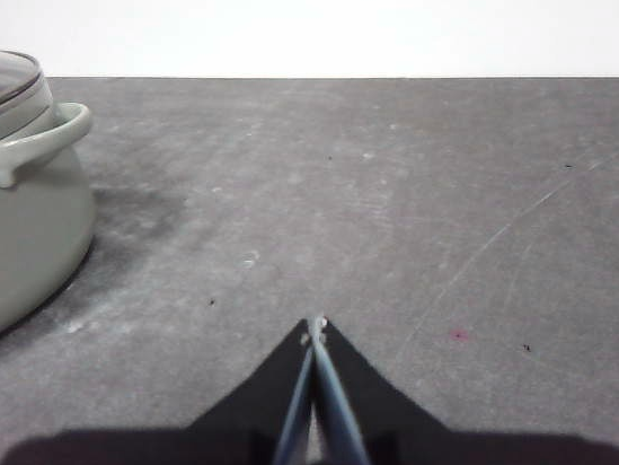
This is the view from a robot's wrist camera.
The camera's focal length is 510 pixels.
how much farther pixel (202,182) is than pixel (599,422) (inches)	10
camera depth of pixel (493,307) (inches)	12
distance from pixel (616,125) to pixel (540,377) (inches)	15
distance from camera to pixel (141,151) (inches)	22
depth reading for pixel (616,125) (inches)	21
